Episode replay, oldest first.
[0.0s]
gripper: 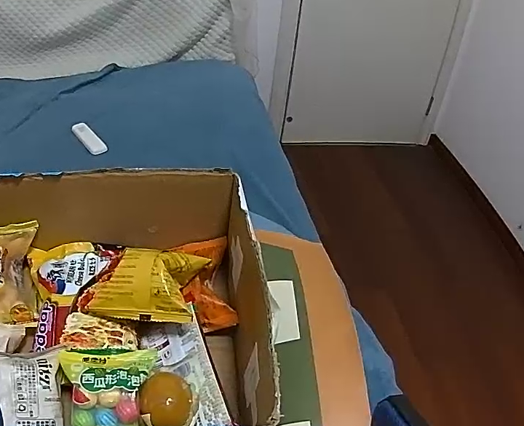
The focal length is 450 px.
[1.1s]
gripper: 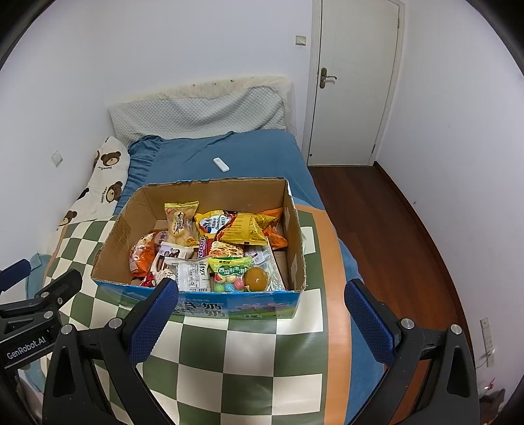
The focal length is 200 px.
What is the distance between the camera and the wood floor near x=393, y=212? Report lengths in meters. roughly 1.55 m
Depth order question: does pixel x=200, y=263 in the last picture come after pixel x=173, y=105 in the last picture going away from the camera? no
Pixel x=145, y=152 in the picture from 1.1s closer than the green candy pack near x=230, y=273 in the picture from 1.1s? no
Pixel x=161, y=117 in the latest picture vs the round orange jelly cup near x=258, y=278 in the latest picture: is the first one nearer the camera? no
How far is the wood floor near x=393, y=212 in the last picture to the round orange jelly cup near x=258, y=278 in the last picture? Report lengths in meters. roughly 1.74 m
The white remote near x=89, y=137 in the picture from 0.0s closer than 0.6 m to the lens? no
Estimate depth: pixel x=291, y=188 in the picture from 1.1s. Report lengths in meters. roughly 1.02 m
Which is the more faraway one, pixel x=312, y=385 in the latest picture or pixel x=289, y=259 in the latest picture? pixel x=289, y=259 in the latest picture
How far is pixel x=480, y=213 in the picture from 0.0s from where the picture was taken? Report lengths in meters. roughly 1.93 m
